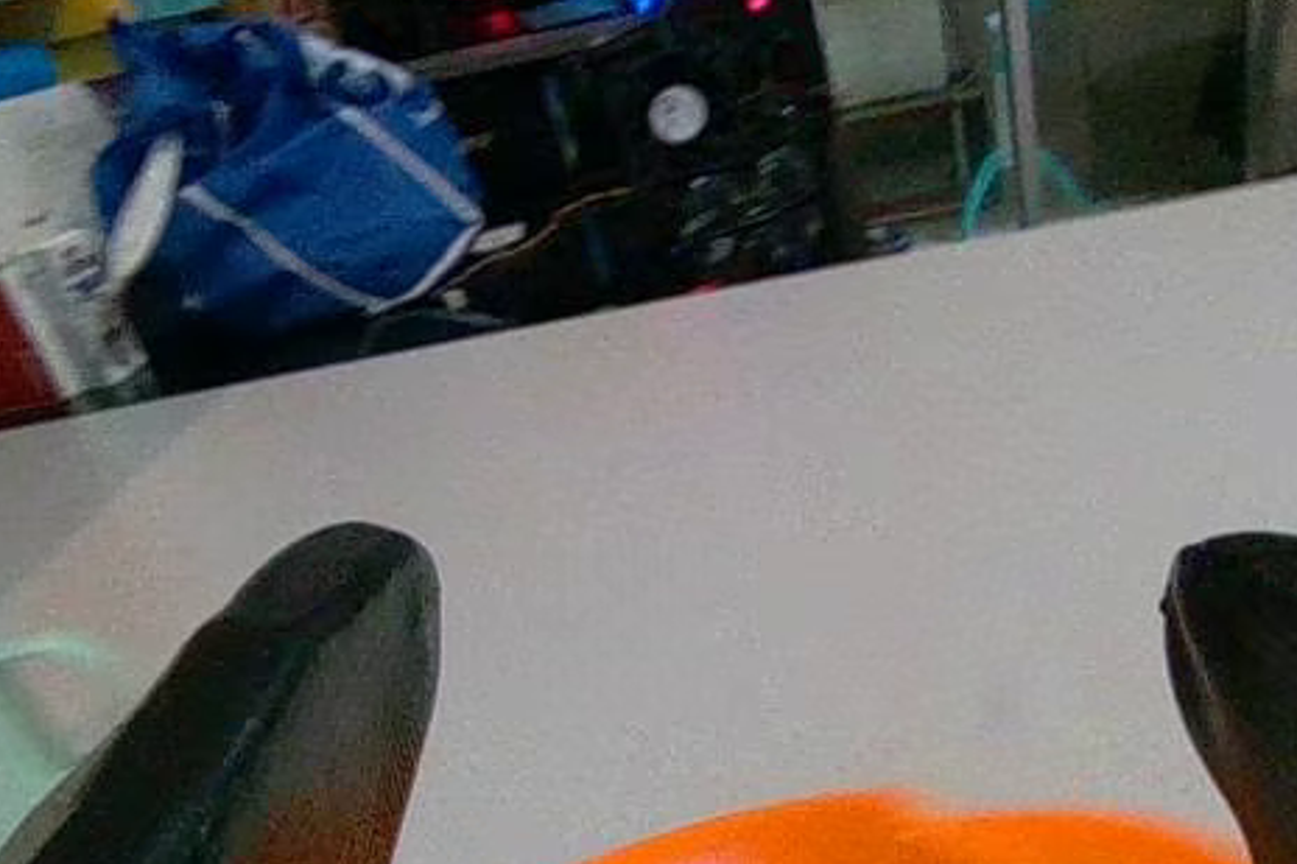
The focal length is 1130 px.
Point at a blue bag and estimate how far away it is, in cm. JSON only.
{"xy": [328, 191], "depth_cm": 80.0}
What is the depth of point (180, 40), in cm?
78.3
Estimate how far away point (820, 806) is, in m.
0.203
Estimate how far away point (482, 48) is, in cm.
98.0
